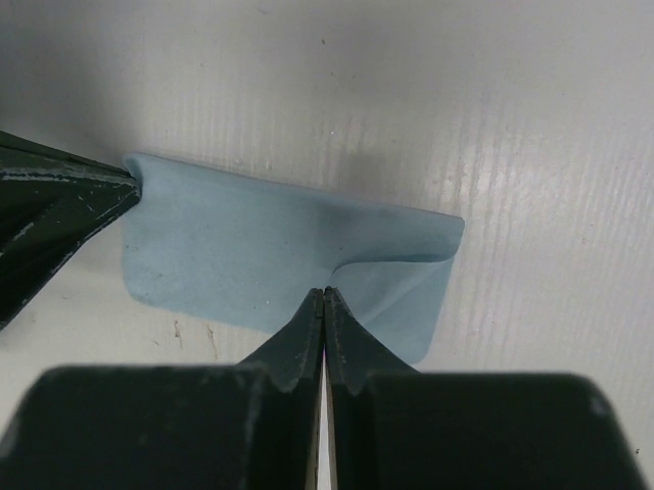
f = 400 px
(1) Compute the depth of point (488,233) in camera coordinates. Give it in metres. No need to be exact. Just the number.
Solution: 0.15
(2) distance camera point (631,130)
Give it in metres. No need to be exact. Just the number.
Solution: 0.13
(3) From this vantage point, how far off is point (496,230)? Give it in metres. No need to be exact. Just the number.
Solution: 0.15
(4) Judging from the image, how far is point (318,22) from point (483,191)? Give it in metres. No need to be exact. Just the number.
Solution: 0.09
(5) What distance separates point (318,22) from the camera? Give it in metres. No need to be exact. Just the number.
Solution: 0.15
